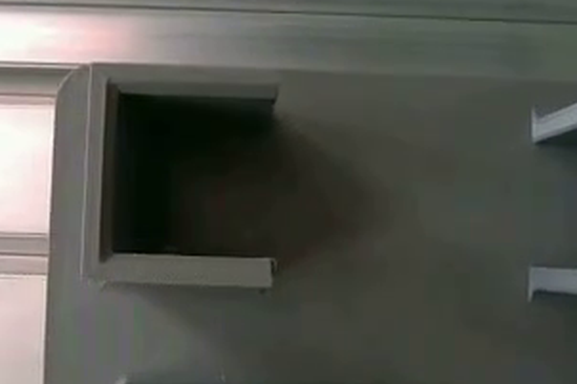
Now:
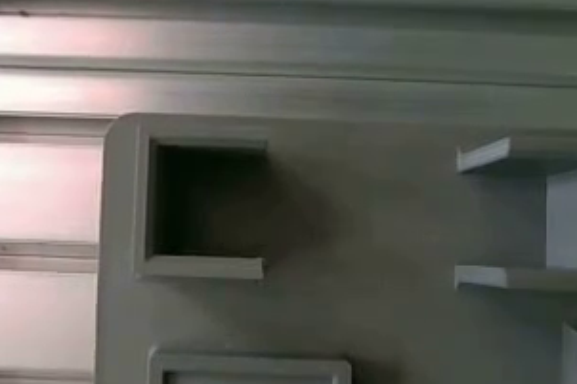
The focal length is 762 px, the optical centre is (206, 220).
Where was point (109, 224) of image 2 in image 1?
[62, 211]
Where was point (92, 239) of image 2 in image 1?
[40, 230]
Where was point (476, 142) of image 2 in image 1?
[560, 101]
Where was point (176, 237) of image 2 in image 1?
[153, 230]
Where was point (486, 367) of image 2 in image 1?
out of view
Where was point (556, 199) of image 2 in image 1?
out of view
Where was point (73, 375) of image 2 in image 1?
out of view
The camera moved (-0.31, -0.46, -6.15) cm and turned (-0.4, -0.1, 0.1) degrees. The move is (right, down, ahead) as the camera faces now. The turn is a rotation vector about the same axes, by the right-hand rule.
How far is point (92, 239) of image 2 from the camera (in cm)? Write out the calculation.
Match in image 1: (40, 230)
Lens distortion: small
Without the rotation = (40, 230) rotated by (0.4, 0.1, -0.1) degrees = (41, 225)
Parallax in x = 41 − 92 = -51 px
Pixels from centre = 41 − 206 = -165 px
Depth = (focal length × move right − pixels from centre × move ahead) / parallax = (762 × (-0.31) − (-165) × (-6.15)) / (-51) = (-236.22 − 1014.75) / (-51) = -1250.97 / (-51) = 24.5 cm
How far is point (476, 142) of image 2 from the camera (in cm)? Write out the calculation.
Match in image 1: (560, 101)
Lens distortion: small
Without the rotation = (560, 101) rotated by (0.4, 0.1, -0.1) degrees = (562, 95)
Parallax in x = 562 − 476 = 86 px
Pixels from centre = 562 − 206 = 356 px
Depth = (focal length × move right − pixels from centre × move ahead) / parallax = (762 × (-0.31) − 356 × (-6.15)) / 86 = (-236.22 − (-2189.4)) / 86 = 1953.18 / 86 = 22.7 cm
